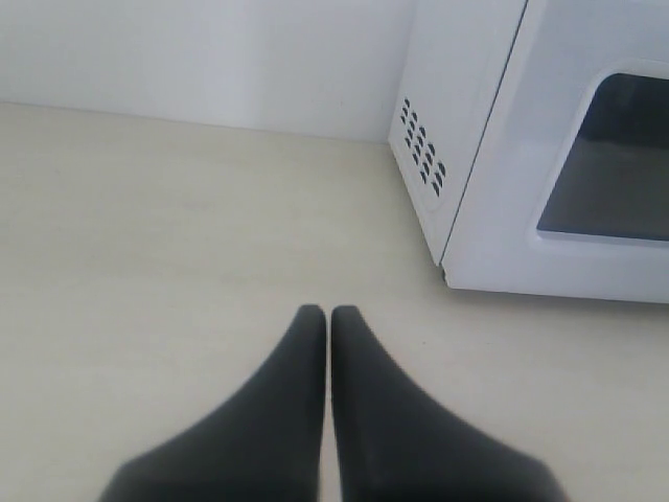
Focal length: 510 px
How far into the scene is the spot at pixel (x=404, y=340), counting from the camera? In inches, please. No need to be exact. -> approx. 15 in
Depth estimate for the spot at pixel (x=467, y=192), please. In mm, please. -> approx. 395 mm
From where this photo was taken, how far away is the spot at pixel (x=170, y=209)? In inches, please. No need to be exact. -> approx. 20 in
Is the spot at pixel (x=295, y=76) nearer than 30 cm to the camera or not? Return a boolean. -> false
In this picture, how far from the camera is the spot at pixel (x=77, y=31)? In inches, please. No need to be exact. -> approx. 23 in
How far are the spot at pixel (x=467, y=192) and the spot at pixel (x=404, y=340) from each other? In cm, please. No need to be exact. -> approx. 12 cm
